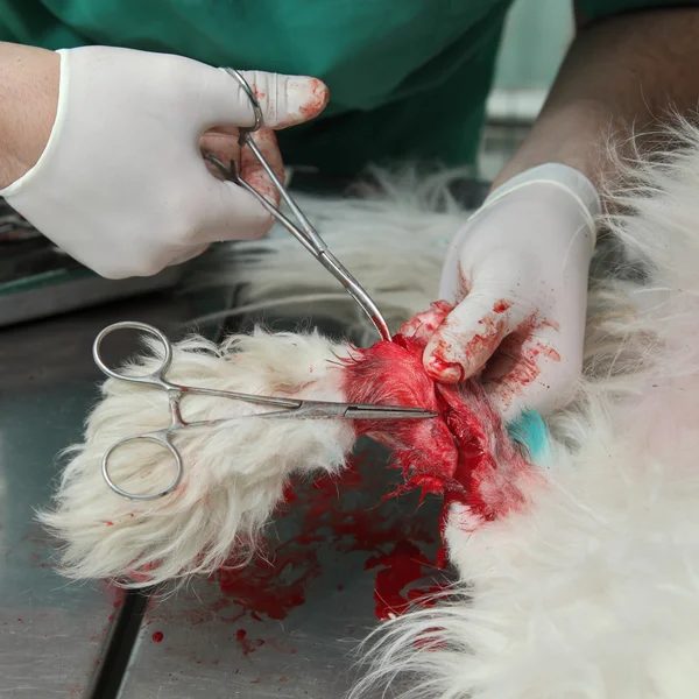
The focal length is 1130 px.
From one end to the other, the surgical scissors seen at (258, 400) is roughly 15 cm.
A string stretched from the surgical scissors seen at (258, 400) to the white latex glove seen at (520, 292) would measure 15 cm.
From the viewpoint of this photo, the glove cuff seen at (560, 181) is 63 cm away.
